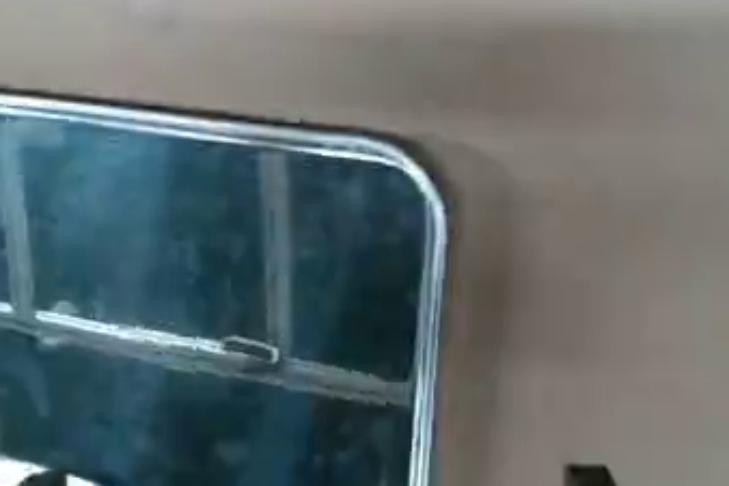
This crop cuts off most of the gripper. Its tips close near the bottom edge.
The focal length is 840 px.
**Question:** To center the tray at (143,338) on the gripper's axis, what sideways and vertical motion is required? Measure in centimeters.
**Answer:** Left 8.4 centimeters; down 3.1 centimeters

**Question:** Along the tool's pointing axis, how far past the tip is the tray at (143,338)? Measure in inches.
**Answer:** Approx. 7.1 inches

